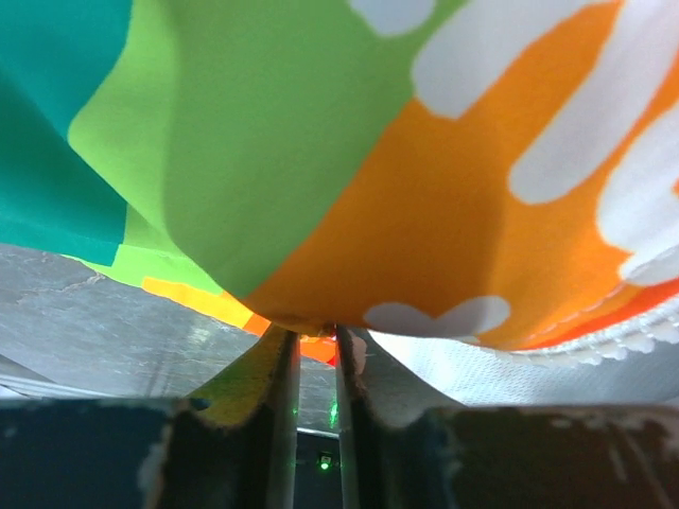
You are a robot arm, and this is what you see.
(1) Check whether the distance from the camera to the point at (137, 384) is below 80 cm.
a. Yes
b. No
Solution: a. Yes
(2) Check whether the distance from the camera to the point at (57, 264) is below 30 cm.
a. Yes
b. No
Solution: a. Yes
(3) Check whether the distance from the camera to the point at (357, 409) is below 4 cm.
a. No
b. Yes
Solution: a. No
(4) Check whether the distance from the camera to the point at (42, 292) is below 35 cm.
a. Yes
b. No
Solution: a. Yes
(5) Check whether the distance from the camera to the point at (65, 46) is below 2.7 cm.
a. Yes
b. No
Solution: b. No
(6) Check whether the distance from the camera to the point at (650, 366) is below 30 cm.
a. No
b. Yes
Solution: b. Yes
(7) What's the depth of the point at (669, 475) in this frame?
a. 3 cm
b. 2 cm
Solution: a. 3 cm
